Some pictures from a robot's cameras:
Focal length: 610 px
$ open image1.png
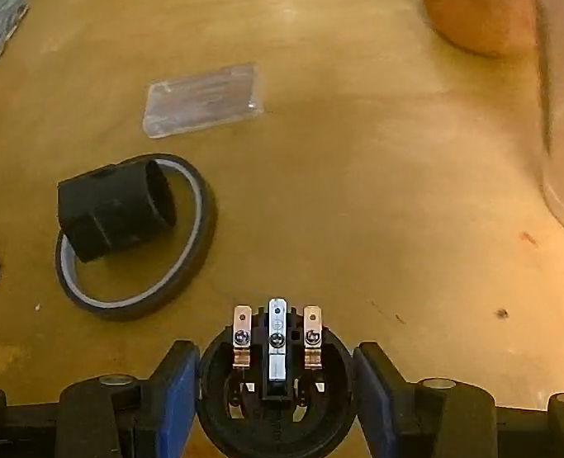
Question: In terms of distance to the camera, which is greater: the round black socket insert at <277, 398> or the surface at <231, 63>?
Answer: The surface at <231, 63>

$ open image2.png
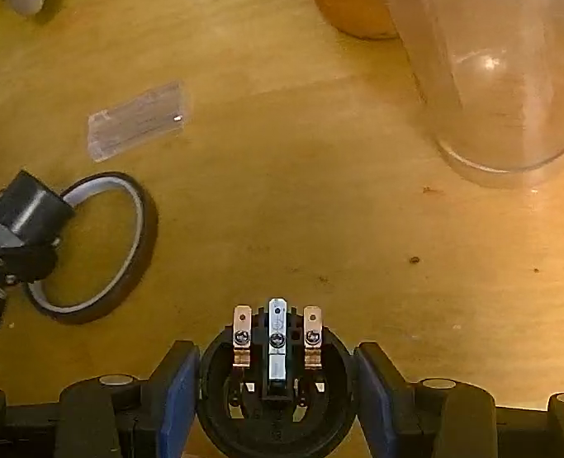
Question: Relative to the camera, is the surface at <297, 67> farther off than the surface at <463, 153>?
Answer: Yes

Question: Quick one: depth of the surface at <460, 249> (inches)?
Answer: Approx. 10.2 inches

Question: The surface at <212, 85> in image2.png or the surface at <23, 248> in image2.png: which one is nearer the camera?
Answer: The surface at <23, 248> in image2.png

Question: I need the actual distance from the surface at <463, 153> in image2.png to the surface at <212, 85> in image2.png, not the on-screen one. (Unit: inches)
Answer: Approx. 6.7 inches

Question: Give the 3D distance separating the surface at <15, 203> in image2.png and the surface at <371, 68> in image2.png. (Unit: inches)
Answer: Approx. 7.9 inches

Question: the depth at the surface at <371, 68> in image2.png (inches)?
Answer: Approx. 12.8 inches

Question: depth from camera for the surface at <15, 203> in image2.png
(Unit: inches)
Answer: Approx. 11.5 inches

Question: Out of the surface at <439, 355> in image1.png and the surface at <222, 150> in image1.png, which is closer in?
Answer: The surface at <439, 355> in image1.png

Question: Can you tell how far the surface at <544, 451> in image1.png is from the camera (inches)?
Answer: Approx. 3.4 inches

